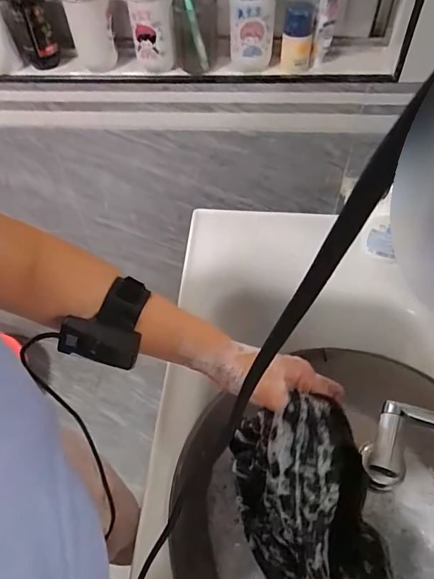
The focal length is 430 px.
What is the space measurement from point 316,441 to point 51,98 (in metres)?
0.80

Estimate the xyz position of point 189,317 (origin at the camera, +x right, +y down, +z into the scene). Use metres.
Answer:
(-0.028, 0.026, 0.412)

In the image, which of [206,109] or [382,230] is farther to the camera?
[206,109]

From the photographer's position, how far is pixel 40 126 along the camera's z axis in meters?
0.89

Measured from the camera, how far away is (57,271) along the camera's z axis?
377 millimetres

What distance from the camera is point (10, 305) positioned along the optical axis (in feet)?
1.29

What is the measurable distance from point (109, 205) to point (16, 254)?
27.43 inches

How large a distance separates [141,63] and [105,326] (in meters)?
0.60

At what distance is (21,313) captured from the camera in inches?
15.65

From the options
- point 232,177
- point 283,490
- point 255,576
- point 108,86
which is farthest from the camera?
point 232,177

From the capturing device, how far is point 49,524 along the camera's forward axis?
293 mm

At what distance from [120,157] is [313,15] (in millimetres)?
446

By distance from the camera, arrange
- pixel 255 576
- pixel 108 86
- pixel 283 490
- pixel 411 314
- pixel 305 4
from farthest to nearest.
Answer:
pixel 108 86, pixel 305 4, pixel 411 314, pixel 255 576, pixel 283 490

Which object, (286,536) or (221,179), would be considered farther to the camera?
(221,179)

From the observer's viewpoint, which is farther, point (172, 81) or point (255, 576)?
point (172, 81)

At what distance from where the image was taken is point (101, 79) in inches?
31.53

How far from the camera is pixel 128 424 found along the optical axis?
1432 mm

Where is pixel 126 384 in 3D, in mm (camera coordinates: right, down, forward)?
(-319, 331, 1483)

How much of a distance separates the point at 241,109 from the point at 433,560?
0.77 m

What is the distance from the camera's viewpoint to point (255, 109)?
0.83m

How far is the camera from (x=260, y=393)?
0.38 meters

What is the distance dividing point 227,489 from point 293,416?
25.4cm

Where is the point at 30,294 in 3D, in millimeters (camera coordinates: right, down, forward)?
(-169, 4, 383)
